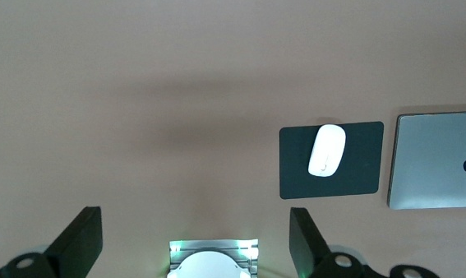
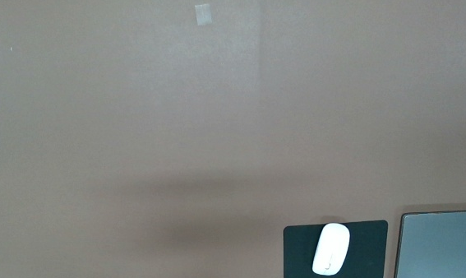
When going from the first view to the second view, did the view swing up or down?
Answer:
up
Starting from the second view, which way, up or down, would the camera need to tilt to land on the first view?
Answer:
down
